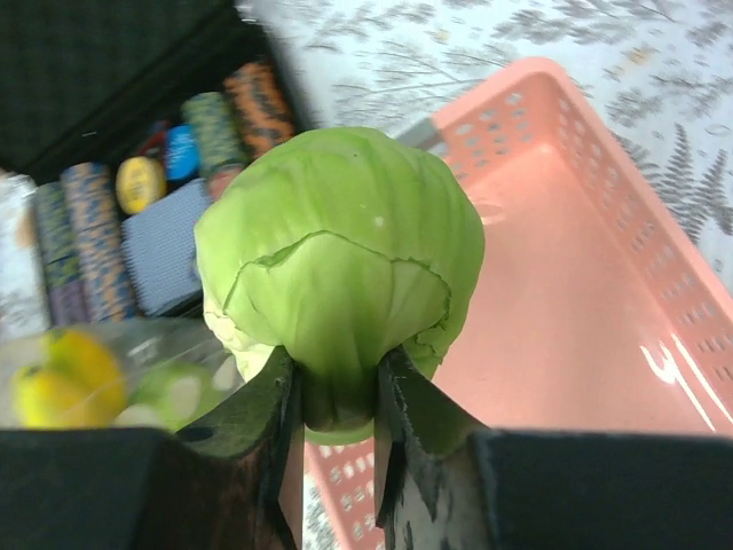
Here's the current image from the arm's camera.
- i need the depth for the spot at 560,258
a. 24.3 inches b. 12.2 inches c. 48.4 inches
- b. 12.2 inches
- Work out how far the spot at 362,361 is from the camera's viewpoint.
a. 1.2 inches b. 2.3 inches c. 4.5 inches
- c. 4.5 inches
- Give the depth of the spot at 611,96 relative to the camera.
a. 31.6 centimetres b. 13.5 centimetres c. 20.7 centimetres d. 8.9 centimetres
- a. 31.6 centimetres
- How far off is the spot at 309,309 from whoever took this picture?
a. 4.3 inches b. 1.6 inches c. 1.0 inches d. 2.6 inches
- a. 4.3 inches
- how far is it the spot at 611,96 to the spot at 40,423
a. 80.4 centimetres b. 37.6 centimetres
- b. 37.6 centimetres
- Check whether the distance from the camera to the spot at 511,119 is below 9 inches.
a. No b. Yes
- a. No
